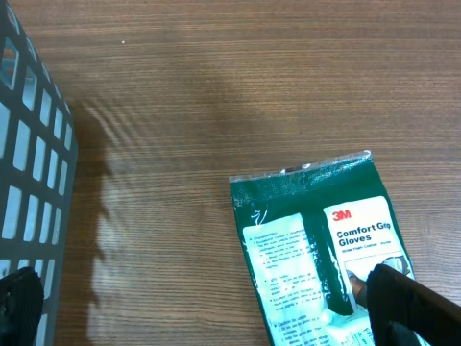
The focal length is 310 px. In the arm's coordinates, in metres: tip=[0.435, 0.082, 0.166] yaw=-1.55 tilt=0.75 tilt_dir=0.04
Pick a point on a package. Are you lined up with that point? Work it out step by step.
Package: pixel (318, 227)
Where the gripper would land, going straight down: (208, 273)
Gap right in the image ≈ 0.092 m
Gap up in the image ≈ 0.037 m
Image right, in the arm's axes = (cos(yaw), sin(yaw)) = (cos(-1.55), sin(-1.55)) = (0.021, -1.000)
Image up, in the arm's axes = (-sin(yaw), cos(yaw)) = (1.000, 0.021)
Move = gap right * image right + gap up * image up = 0.092 * (0.021, -1.000) + 0.037 * (1.000, 0.021) = (0.039, -0.091) m
Target = tip + move = (0.435, 0.082) + (0.039, -0.091) = (0.474, -0.009) m
Distance to move = sqrt(0.039^2 + (-0.091)^2) = 0.099 m
Lined up (within 0.02 m)? 0.099 >= 0.02, so no
